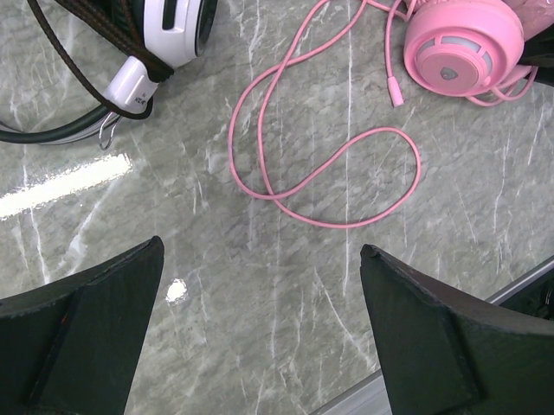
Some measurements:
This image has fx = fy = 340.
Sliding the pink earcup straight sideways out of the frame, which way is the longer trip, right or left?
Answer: left
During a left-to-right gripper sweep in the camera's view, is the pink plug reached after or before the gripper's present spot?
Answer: after
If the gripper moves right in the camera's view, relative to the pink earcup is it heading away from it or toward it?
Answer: toward it
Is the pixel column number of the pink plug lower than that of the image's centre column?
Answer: no
